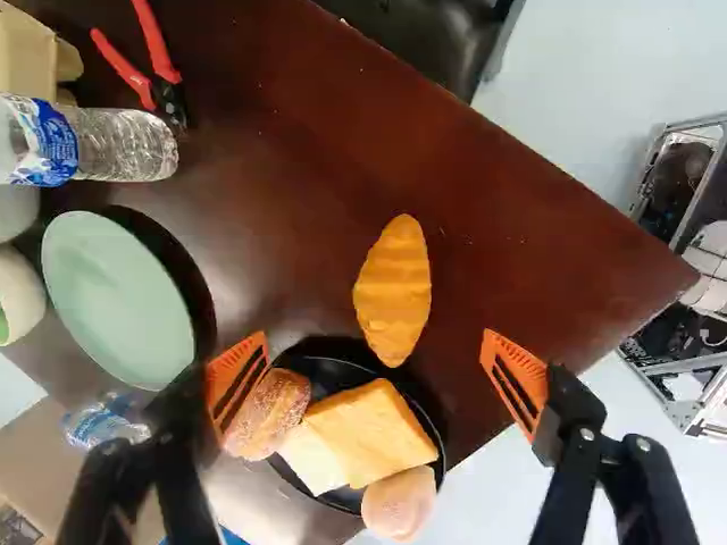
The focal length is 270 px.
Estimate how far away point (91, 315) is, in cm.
38.2
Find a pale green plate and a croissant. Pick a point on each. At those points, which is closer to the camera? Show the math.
Pale green plate: at (115, 302), depth ≈ 36.3 cm
Croissant: at (391, 293), depth ≈ 21.7 cm
Comparison: 21.7 < 36.3
Answer: croissant
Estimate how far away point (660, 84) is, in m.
0.67
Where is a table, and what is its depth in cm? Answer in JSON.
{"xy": [295, 147], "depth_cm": 23.5}
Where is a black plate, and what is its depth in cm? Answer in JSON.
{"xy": [325, 368], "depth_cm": 30.6}
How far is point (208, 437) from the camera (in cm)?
11.6
